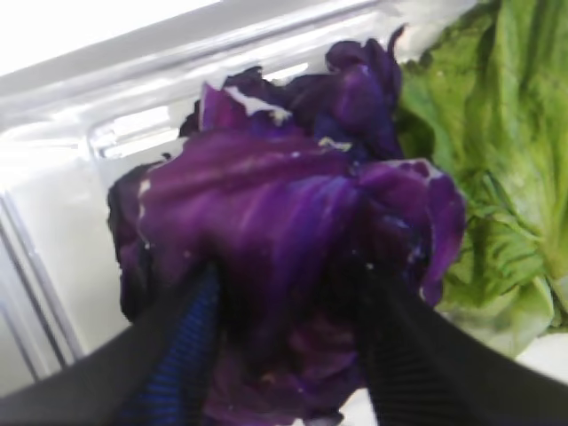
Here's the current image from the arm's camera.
Homework: given the wrist camera view, must the robot's hand move up or down to point directly at the cabbage located at [293, 231]? up
please estimate depth for the cabbage located at [293, 231]
(in cm) A rough figure will do. Digits only. 10
